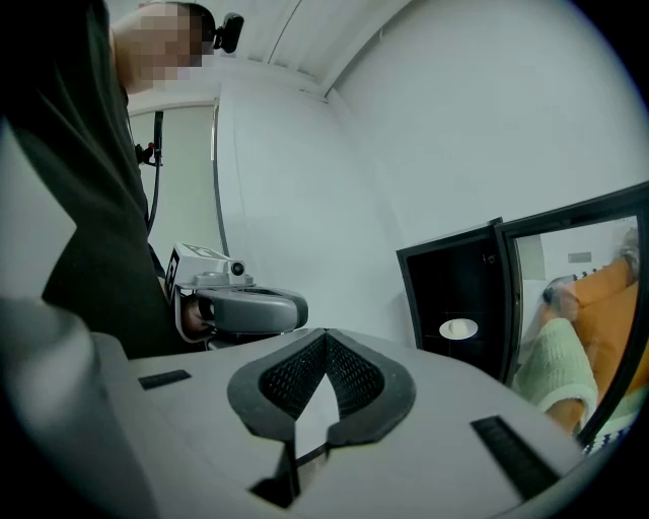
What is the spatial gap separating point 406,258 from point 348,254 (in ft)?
1.310

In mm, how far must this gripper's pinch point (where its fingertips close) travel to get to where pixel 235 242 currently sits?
640

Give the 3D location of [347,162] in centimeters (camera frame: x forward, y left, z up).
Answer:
(109.1, -17.0, 74.6)

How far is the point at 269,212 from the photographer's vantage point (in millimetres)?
706

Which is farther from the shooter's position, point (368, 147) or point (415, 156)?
point (368, 147)

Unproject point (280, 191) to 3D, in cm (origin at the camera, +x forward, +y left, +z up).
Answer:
(75.4, 24.0, 34.9)

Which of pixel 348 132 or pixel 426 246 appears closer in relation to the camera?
pixel 426 246

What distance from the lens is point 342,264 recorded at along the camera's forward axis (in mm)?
892

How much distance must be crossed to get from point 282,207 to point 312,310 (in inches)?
21.54

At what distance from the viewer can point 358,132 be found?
1.130m

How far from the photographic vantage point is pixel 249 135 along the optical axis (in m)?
0.700

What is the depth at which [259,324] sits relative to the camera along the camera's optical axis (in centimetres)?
11.4

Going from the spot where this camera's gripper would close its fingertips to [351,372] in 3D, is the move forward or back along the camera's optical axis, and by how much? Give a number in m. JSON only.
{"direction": "back", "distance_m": 0.030}

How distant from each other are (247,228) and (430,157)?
1.179 meters

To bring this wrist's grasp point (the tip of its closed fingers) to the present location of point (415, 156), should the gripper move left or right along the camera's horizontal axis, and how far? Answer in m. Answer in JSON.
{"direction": "right", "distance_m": 0.629}

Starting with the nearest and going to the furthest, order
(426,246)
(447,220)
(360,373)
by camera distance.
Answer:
1. (360,373)
2. (426,246)
3. (447,220)

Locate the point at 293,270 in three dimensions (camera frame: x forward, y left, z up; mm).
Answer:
(725, 155, -63)

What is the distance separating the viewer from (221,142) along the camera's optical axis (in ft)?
2.002

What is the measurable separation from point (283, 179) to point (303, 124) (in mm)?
615

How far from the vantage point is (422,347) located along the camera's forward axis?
560 millimetres

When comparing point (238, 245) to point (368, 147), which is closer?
point (238, 245)

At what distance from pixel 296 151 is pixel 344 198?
0.438 metres

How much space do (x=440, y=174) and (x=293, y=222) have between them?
0.971m

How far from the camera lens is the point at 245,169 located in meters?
0.667

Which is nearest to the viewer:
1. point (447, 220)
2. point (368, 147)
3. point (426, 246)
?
point (426, 246)

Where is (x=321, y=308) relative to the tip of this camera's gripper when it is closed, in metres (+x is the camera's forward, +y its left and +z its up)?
(0.662, 0.013, -0.214)

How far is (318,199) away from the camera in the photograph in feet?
2.900
